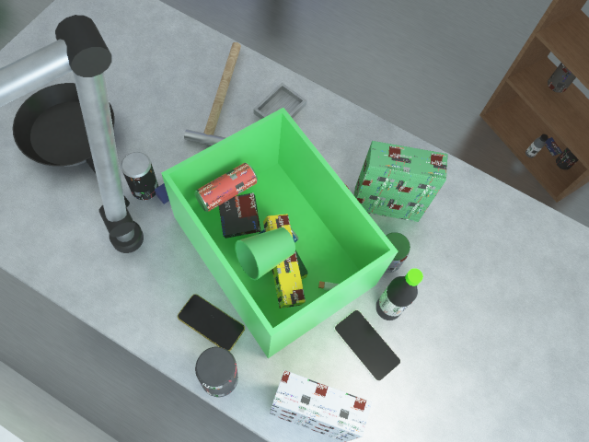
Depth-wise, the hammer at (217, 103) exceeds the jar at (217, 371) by 0.4m.
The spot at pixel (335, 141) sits 1.5m from the camera.
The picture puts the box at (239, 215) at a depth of 1.2m.
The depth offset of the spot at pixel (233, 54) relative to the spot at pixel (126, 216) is 0.3m.
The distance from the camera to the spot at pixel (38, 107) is 1.4m.
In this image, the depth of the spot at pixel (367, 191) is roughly 1.3m.
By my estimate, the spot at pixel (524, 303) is 1.3m from the camera.
